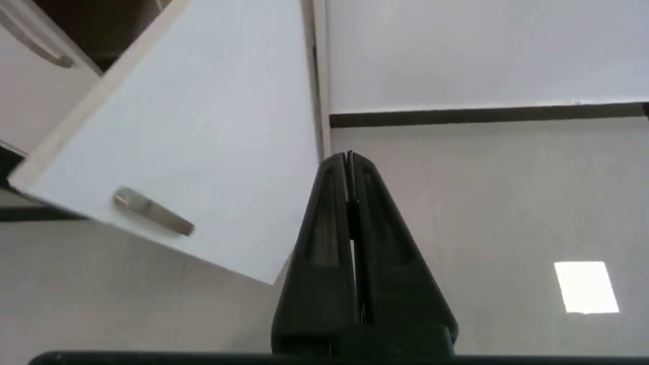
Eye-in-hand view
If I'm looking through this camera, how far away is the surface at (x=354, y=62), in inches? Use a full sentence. The surface at (x=354, y=62) appears at a camera distance of 36.3 inches.
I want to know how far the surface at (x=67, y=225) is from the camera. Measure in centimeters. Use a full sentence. From the viewpoint of this photo, the surface at (x=67, y=225) is 113.6 centimeters away.
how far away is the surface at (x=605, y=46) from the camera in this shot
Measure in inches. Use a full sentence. The distance from the camera to the surface at (x=605, y=46) is 34.7 inches.
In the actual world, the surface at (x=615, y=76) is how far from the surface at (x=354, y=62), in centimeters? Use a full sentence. The surface at (x=615, y=76) and the surface at (x=354, y=62) are 81.2 centimeters apart.
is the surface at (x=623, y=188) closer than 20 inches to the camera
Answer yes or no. No
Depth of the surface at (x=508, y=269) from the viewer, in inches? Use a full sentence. In camera coordinates, the surface at (x=508, y=269) has a depth of 39.6 inches.
